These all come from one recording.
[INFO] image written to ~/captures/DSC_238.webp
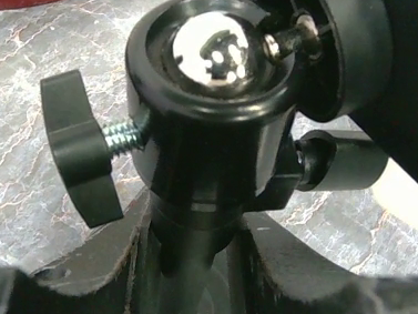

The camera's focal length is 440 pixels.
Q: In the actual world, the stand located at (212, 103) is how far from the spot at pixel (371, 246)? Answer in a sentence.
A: The distance separating the stand located at (212, 103) and the spot at pixel (371, 246) is roughly 221mm.
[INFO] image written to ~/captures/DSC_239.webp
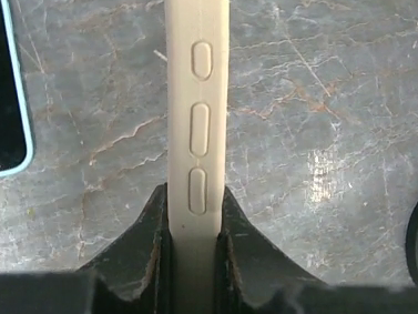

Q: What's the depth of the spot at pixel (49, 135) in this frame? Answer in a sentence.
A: The spot at pixel (49, 135) has a depth from the camera of 271mm.
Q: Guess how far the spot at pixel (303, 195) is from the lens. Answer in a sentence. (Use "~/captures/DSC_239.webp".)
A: The distance between the lens and the spot at pixel (303, 195) is 336mm.
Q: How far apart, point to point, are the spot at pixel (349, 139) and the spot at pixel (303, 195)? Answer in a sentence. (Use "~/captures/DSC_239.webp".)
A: The actual distance between the spot at pixel (349, 139) and the spot at pixel (303, 195) is close to 62mm.
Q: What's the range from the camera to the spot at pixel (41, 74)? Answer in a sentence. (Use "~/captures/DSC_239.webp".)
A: The distance from the camera to the spot at pixel (41, 74) comes out to 269mm.
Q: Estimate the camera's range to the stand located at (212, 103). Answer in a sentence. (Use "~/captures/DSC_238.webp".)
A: From the lens, the stand located at (212, 103) is about 68mm away.
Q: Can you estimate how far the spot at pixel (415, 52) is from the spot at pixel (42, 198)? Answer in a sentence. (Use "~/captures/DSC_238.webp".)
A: The distance of the spot at pixel (42, 198) from the spot at pixel (415, 52) is about 205mm.
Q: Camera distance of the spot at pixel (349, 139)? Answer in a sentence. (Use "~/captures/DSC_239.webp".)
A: Measured from the camera, the spot at pixel (349, 139) is 351mm away.
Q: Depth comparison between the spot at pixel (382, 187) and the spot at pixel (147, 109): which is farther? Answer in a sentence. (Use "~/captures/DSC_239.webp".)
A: Of the spot at pixel (382, 187) and the spot at pixel (147, 109), the camera is farther from the spot at pixel (382, 187).
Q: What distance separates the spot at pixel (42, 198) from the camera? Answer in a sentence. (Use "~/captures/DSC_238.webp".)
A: Looking through the camera, the spot at pixel (42, 198) is about 227mm away.
